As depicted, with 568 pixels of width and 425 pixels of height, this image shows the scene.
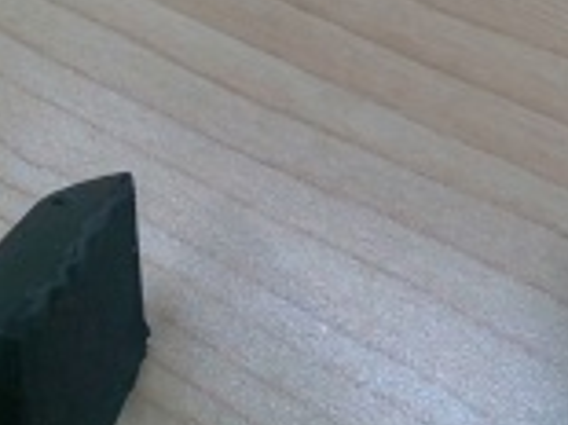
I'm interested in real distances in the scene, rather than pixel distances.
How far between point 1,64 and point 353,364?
0.076 m

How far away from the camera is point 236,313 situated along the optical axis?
0.364ft

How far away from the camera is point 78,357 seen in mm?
76

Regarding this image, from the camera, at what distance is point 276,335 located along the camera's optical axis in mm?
109

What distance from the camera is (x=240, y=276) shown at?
0.372 feet

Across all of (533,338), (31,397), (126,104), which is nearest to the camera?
(31,397)

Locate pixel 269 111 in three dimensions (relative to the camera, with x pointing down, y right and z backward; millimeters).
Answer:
(-16, -2, -125)

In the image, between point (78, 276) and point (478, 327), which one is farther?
point (478, 327)

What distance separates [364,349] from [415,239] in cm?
1.8

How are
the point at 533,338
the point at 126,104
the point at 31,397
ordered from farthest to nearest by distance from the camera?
1. the point at 126,104
2. the point at 533,338
3. the point at 31,397

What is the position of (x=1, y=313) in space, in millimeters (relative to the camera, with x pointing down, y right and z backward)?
(8, -22, -65)

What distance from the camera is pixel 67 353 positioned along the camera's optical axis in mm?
73

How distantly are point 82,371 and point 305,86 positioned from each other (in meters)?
0.066

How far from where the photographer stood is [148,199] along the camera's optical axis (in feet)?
0.393

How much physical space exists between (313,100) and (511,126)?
0.031 metres

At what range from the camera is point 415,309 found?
110 millimetres

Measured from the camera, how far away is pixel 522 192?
0.382 feet

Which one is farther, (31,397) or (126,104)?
(126,104)

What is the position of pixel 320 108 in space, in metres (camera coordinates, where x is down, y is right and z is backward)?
(-0.017, 0.006, -0.125)

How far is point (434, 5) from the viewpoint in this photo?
5.25 inches

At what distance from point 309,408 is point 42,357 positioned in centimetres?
4.6

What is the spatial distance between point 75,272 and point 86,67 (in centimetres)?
6.5
